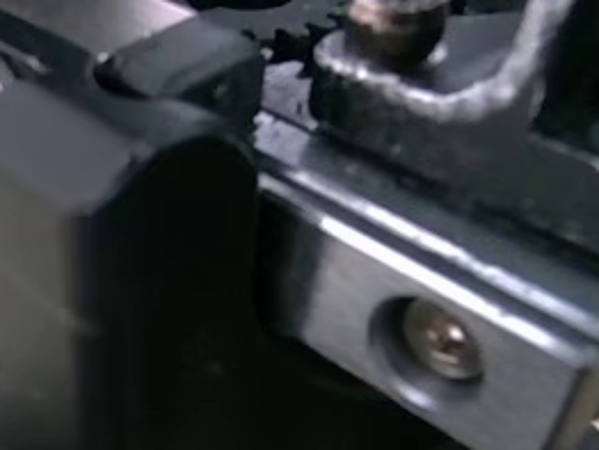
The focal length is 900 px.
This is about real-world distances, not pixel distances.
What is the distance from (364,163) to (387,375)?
13 mm

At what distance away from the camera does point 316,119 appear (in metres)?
0.059

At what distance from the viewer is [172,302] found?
0.053 m

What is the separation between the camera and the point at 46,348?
0.174ft

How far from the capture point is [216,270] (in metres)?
0.054

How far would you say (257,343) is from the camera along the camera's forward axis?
57 mm

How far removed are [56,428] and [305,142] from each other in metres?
0.024

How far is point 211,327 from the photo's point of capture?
55 millimetres

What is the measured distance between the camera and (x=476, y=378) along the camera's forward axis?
0.053 metres

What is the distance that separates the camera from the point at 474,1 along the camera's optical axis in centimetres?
6.9

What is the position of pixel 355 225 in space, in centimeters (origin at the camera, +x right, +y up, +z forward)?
(0.3, 0.0, 5.4)

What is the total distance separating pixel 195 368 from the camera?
55mm

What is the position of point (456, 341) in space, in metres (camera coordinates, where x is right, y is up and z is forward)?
(0.009, -0.007, 0.054)

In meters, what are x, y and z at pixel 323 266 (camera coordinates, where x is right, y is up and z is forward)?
(0.001, -0.002, 0.055)

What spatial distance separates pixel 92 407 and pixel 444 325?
2.2 cm
